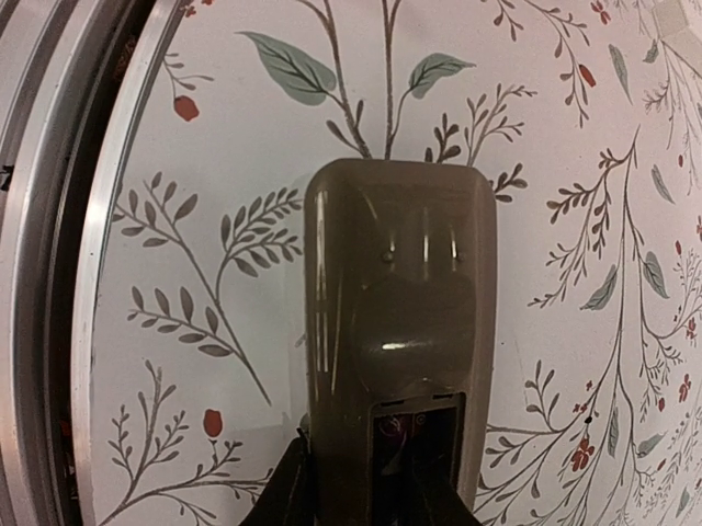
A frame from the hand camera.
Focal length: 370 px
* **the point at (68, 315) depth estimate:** 3.3 in
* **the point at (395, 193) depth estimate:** 3.1 in
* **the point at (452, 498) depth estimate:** 2.4 in
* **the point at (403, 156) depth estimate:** 4.1 in
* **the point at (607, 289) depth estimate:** 5.0 in
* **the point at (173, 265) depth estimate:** 3.6 in
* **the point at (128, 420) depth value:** 3.4 in
